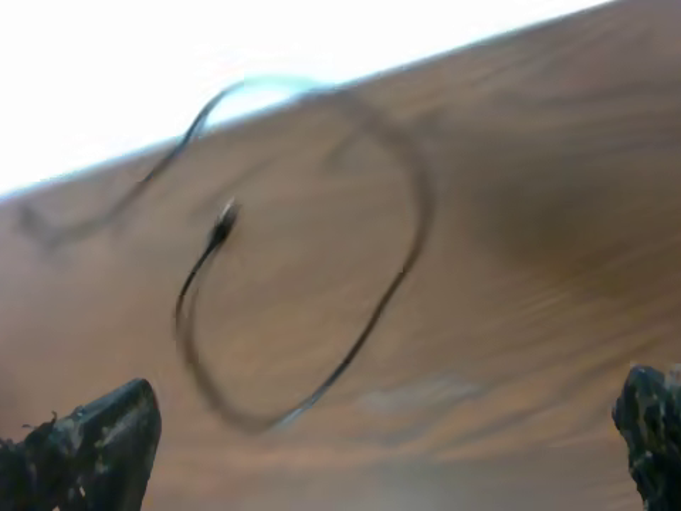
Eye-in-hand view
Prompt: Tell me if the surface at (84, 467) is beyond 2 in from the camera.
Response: yes

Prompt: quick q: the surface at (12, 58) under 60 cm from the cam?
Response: yes

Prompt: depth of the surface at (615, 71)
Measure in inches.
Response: 14.1 in

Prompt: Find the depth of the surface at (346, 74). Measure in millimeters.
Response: 442 mm

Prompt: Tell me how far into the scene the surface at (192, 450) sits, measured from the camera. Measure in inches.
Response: 14.4 in

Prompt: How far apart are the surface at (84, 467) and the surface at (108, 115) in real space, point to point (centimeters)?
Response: 48.2 cm

